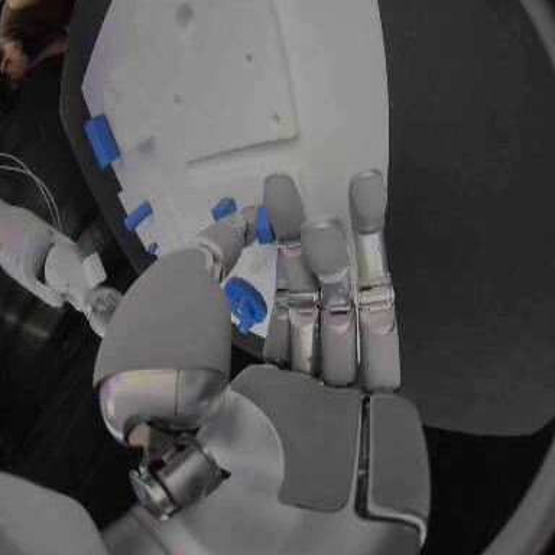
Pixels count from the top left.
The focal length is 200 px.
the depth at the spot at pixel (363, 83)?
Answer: 0.070 m.
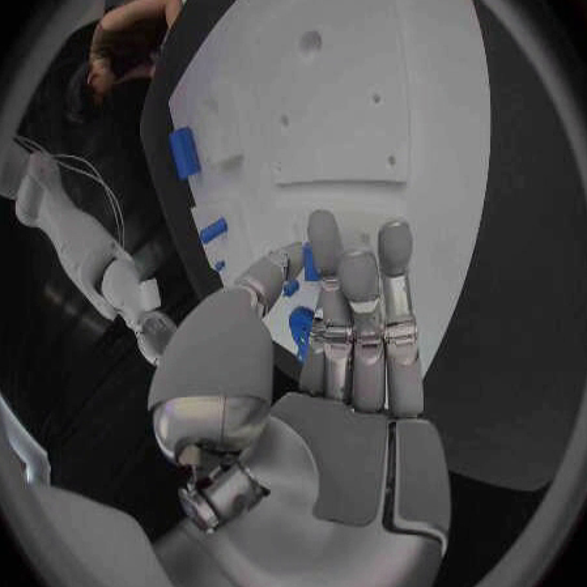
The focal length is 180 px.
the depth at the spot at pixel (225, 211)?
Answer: 0.207 m.
